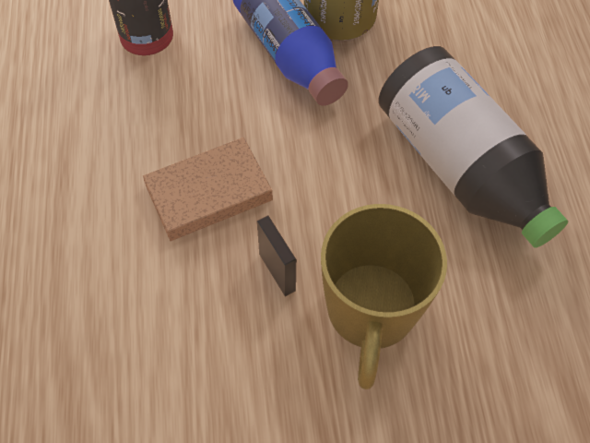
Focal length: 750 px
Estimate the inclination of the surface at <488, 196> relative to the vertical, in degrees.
23 degrees
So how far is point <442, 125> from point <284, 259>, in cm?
15.8 centimeters
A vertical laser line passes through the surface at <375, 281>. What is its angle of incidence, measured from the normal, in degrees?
0 degrees
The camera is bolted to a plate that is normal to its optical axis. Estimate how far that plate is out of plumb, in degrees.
61 degrees
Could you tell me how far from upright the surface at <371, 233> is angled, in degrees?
5 degrees
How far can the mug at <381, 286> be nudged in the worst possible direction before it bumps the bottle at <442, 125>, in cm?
6.1 centimeters
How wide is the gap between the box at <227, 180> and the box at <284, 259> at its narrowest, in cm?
3.8 centimeters
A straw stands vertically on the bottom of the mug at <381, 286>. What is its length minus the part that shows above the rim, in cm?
7.2 centimeters
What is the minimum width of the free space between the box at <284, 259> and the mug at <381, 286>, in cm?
1.8 centimeters
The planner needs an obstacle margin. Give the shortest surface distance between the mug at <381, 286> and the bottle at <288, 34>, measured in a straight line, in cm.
13.8 centimeters
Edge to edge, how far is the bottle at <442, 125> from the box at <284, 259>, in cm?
13.4 centimeters
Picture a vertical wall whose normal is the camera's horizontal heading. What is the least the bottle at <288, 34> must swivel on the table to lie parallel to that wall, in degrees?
61 degrees
